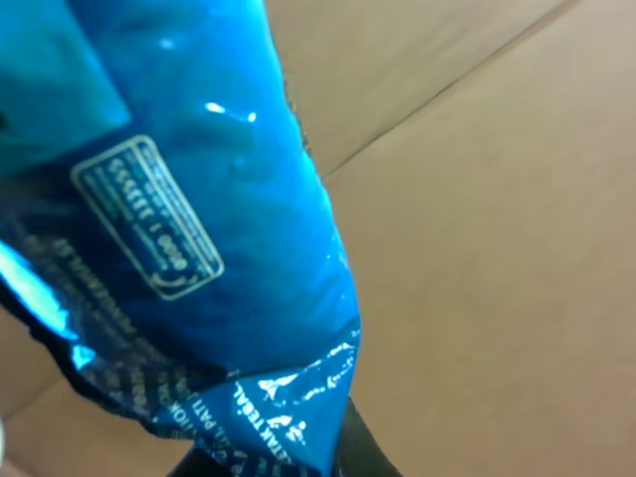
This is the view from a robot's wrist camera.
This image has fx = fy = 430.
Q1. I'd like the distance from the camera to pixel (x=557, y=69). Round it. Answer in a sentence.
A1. Pixel (x=557, y=69) has a depth from the camera of 19 cm.

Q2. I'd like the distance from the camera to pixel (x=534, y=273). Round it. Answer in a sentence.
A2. Pixel (x=534, y=273) has a depth from the camera of 21 cm.

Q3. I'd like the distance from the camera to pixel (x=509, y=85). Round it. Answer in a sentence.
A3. Pixel (x=509, y=85) has a depth from the camera of 19 cm.

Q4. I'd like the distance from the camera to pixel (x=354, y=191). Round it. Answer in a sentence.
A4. Pixel (x=354, y=191) has a depth from the camera of 19 cm.

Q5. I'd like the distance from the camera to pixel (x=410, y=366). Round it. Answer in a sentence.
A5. Pixel (x=410, y=366) has a depth from the camera of 22 cm.

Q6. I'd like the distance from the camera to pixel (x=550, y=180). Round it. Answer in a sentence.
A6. Pixel (x=550, y=180) has a depth from the camera of 20 cm.

